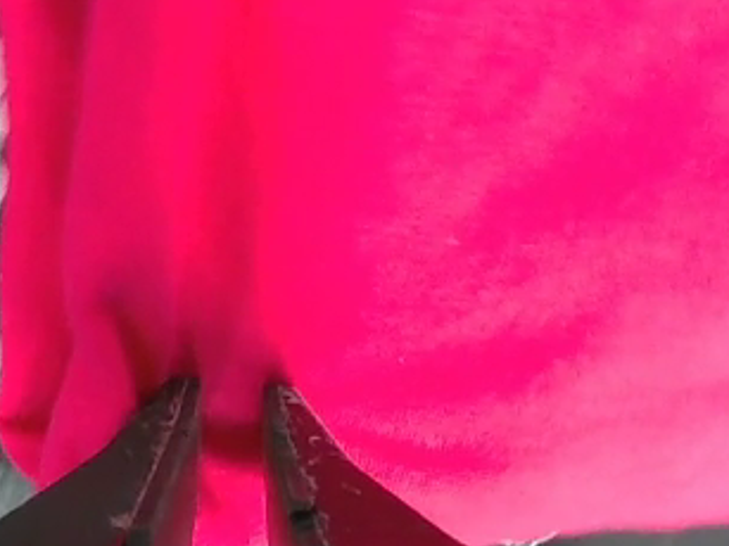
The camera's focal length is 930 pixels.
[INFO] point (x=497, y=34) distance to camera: 13.9 centimetres.
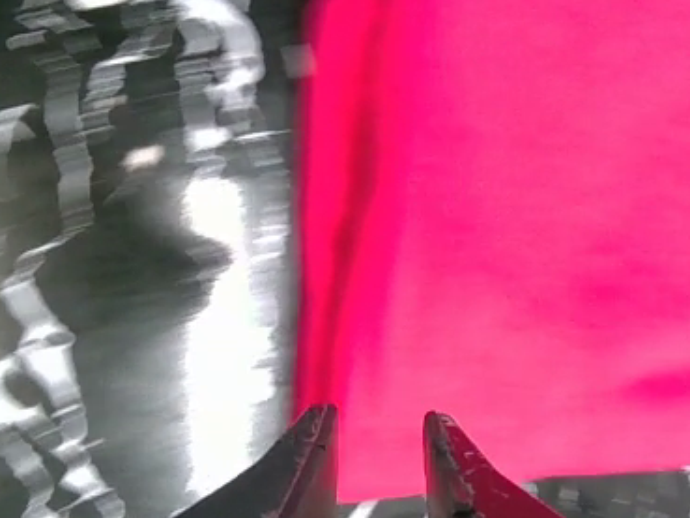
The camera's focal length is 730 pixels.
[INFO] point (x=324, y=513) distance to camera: 12.3 centimetres.
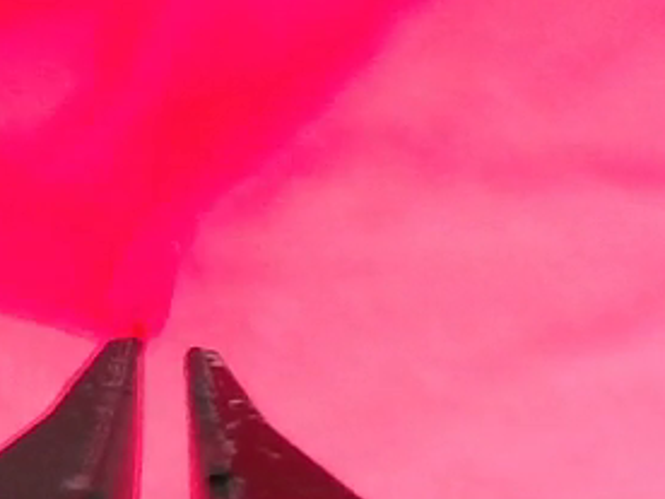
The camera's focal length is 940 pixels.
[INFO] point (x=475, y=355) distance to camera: 21.3 centimetres.
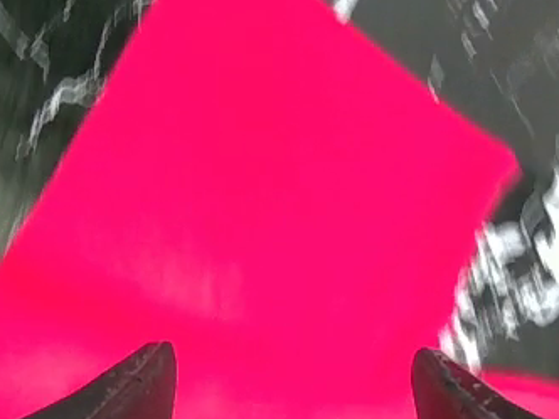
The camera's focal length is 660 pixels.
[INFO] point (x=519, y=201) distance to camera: 29.9 centimetres.
